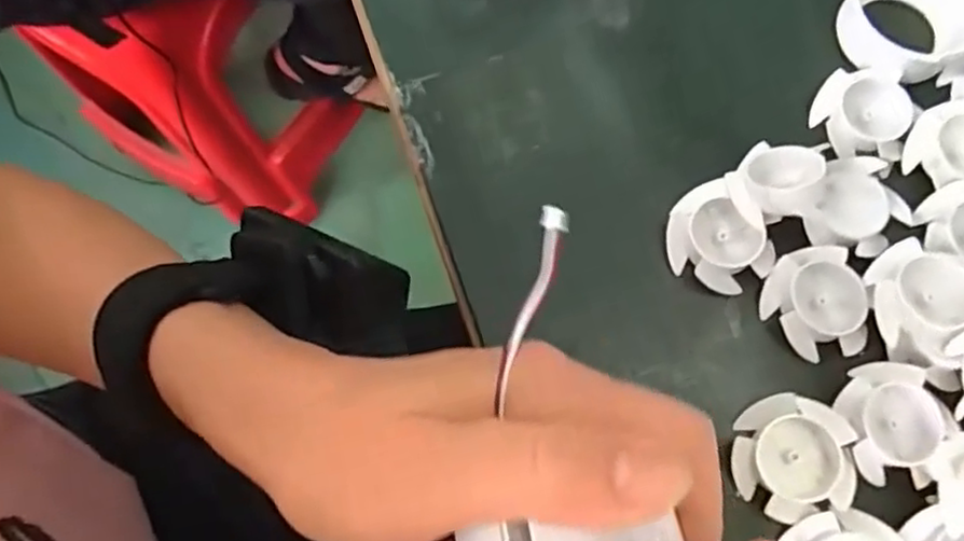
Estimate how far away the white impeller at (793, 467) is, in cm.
24.6
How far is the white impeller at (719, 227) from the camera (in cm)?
26.7
